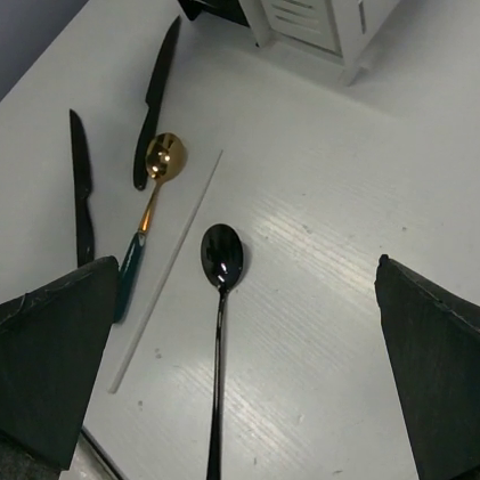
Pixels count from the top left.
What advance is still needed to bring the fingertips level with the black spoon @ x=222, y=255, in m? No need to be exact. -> 0.13 meters
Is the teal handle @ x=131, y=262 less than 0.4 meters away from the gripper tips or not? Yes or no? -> yes
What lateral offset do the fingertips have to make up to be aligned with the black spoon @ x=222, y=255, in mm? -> left by 26 millimeters
